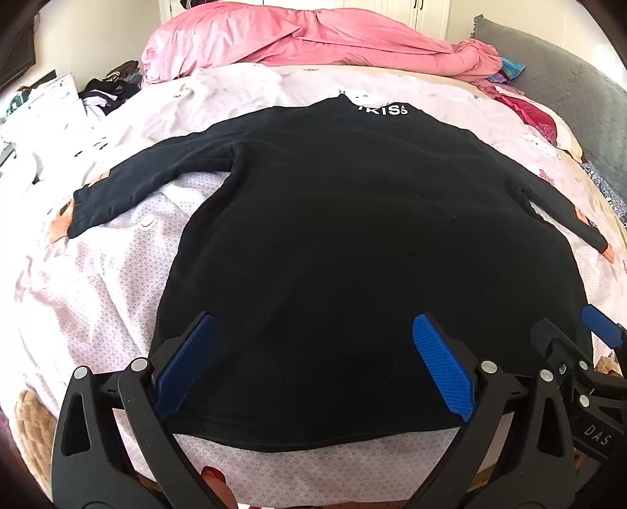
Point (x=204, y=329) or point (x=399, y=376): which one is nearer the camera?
point (x=204, y=329)

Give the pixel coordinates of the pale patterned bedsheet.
(x=110, y=282)

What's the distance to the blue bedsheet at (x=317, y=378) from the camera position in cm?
no blue bedsheet in this image

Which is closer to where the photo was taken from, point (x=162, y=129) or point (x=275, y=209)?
point (x=275, y=209)

